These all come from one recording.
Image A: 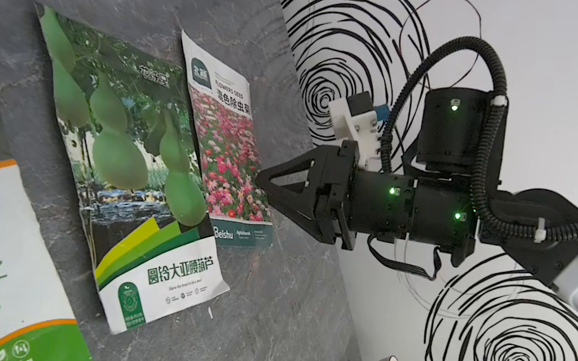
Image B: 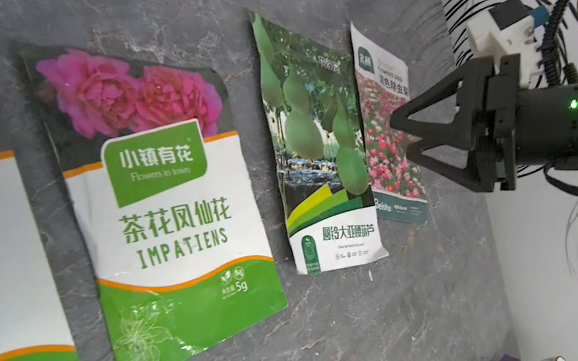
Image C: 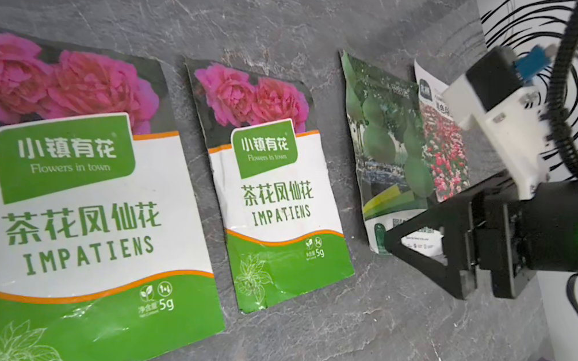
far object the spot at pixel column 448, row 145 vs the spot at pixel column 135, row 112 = The spot at pixel column 448, row 145
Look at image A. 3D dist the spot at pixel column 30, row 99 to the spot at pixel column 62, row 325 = 111 mm
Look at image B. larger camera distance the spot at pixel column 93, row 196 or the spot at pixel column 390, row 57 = The spot at pixel column 390, row 57
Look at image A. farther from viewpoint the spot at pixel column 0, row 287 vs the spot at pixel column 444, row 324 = The spot at pixel column 444, row 324
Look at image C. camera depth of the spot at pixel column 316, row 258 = 273 mm
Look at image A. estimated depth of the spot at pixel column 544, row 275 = 288 mm
